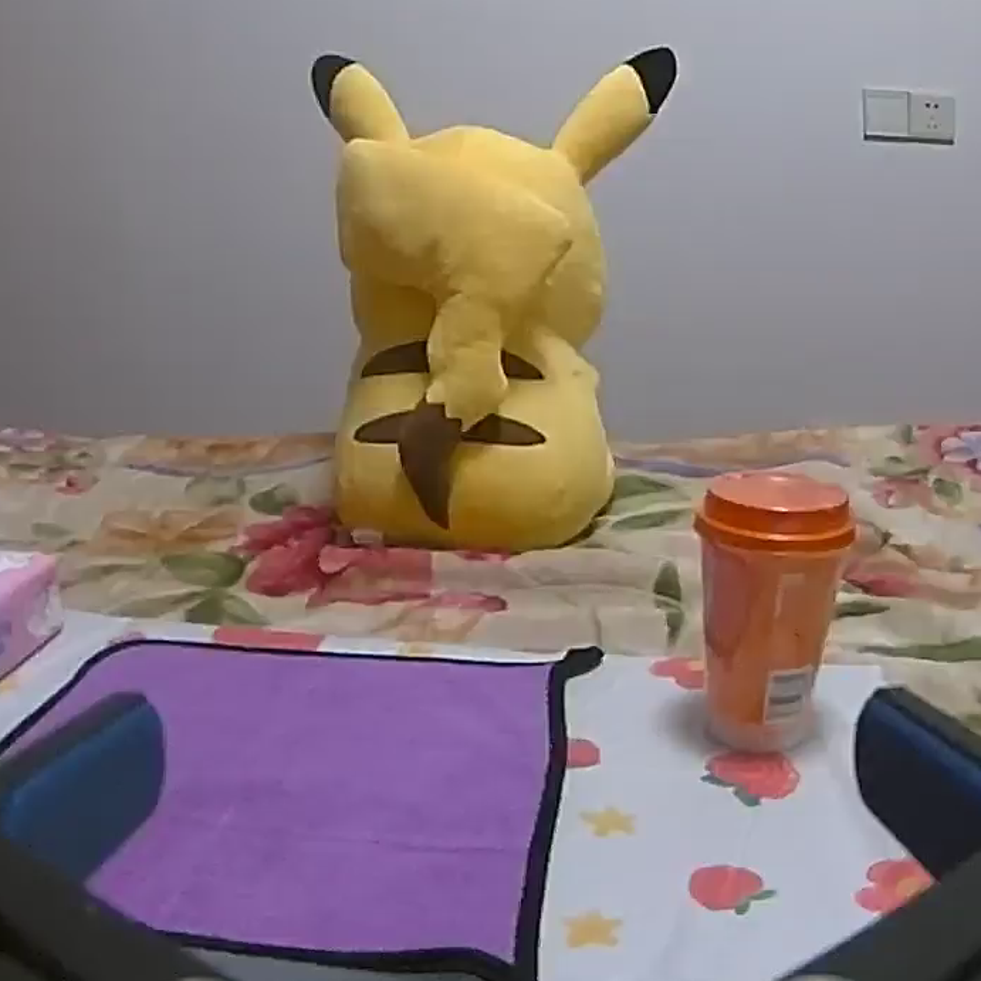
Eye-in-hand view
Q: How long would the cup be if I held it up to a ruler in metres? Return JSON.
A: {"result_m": 0.145}
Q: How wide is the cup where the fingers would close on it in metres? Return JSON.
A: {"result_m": 0.067}
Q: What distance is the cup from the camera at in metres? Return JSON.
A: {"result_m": 0.497}
